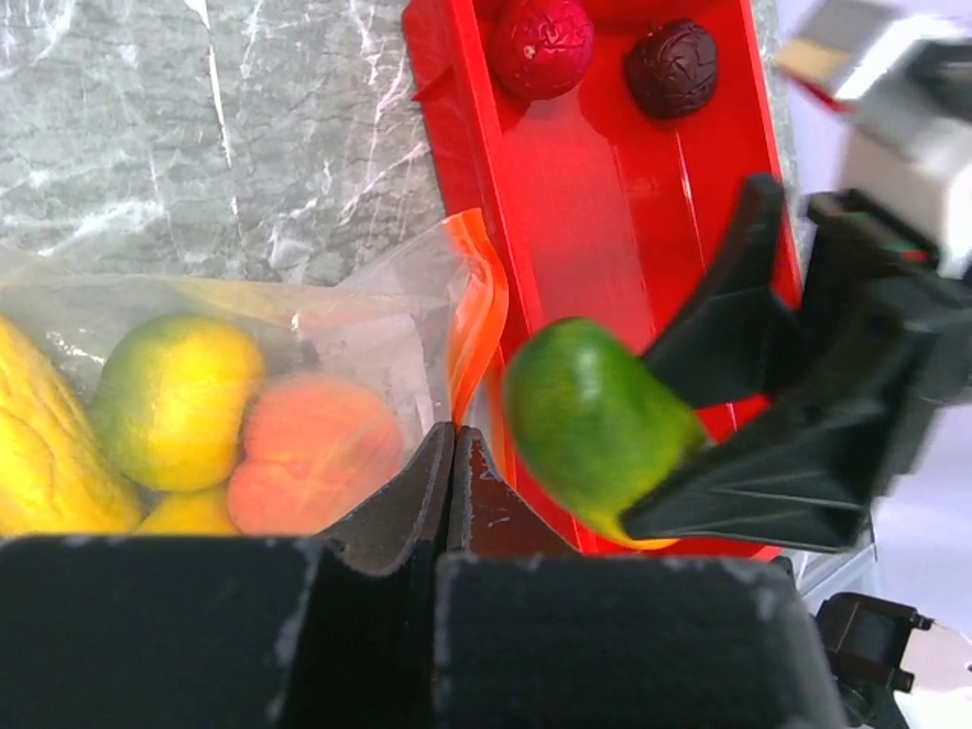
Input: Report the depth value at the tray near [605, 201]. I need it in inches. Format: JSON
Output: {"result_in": 18.0}
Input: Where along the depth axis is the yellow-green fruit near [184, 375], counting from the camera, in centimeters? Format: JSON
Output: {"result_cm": 24.6}
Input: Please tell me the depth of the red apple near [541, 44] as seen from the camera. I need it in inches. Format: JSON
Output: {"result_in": 14.1}
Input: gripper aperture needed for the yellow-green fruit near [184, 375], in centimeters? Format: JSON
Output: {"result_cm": 5.9}
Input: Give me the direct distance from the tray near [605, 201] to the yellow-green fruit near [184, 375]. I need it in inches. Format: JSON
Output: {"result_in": 13.1}
